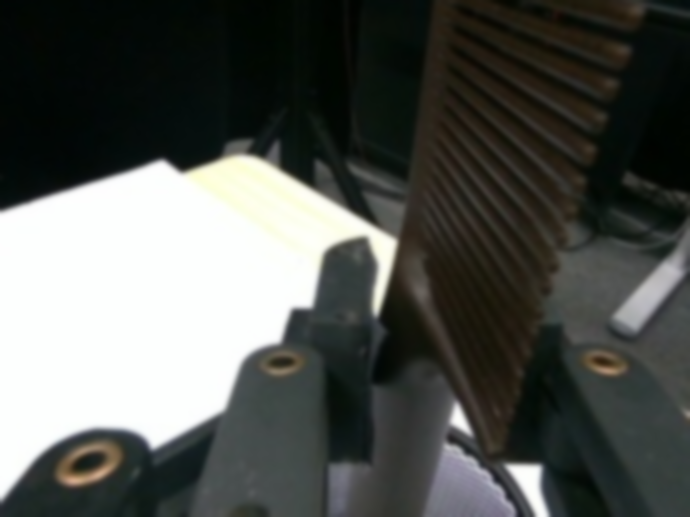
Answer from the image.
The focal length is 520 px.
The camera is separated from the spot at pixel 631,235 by 1.600 m.
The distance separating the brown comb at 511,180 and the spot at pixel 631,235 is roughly 1.772 m.
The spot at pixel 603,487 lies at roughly 0.057 m from the camera.
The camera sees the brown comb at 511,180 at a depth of 0.067 m.
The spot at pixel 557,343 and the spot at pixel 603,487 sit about 0.023 m from each other.
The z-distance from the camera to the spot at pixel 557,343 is 0.076 m.
